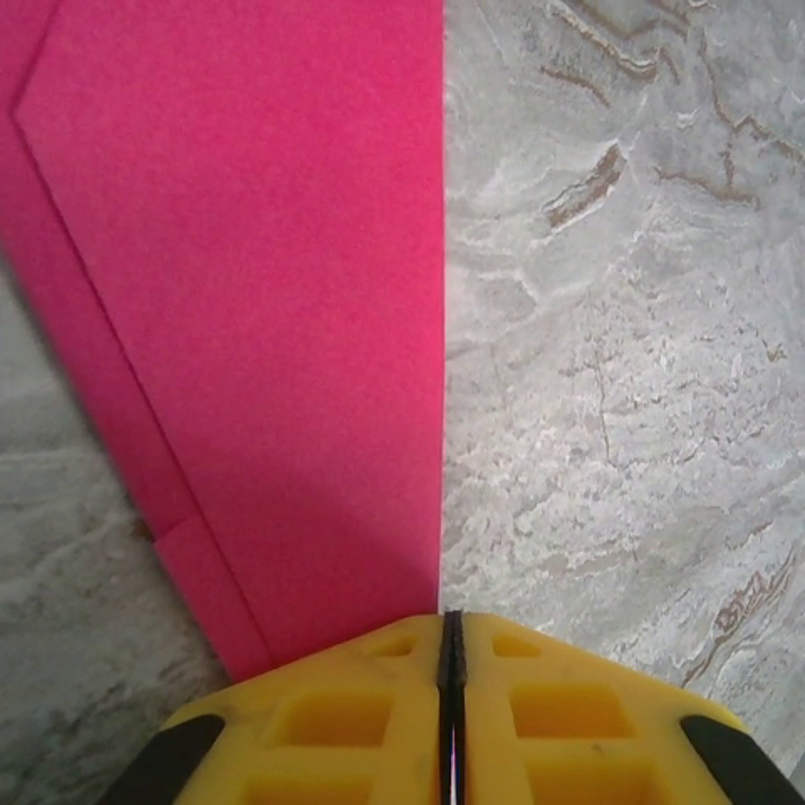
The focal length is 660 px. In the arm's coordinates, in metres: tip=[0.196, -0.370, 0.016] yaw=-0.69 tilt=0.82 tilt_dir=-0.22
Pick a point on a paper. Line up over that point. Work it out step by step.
Paper: at (284, 336)
Where the gripper would land: (433, 642)
Error right in the picture: about -0.023 m
Error up in the picture: about 0.044 m
Picture right, in the arm's axes = (cos(yaw), sin(yaw)) = (cos(-0.69), sin(-0.69)) = (0.771, -0.637)
Picture up, in the arm's axes = (-sin(yaw), cos(yaw)) = (0.637, 0.771)
Move = error right * picture right + error up * picture up = -0.023 * (0.771, -0.637) + 0.044 * (0.637, 0.771) = (0.010, 0.049) m
Goal = tip + move = (0.196, -0.370) + (0.010, 0.049) = (0.206, -0.321) m
Length of the move = sqrt(0.010^2 + 0.049^2) = 0.050 m
Lined up already (within 0.02 m)? 0.050 >= 0.02, so no
